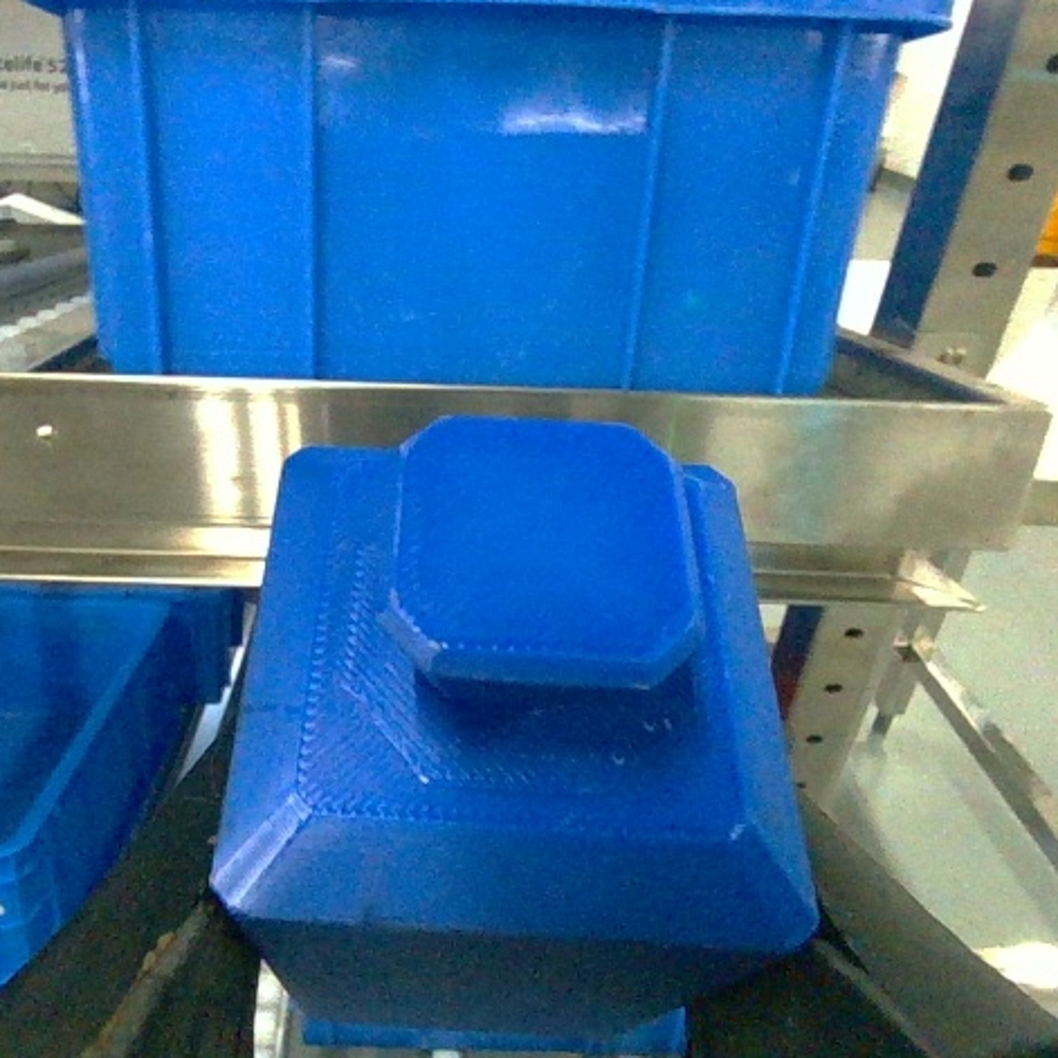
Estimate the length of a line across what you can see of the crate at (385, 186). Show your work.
True size: about 31.8 cm
Edges: (84, 186), (865, 186)
Size in the image = 865 - 84 = 781 px
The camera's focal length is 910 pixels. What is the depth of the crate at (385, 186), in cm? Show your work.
Distance from the camera = focal length * true size / size in the image = 910 * 31.8 / 781 = 37.1 cm
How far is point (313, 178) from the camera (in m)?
0.363
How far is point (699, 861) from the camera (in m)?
0.062
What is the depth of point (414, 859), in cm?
6.3
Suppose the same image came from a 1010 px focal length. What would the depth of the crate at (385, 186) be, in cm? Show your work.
Distance from the camera = focal length * true size / size in the image = 1010 * 31.8 / 781 = 41.1 cm
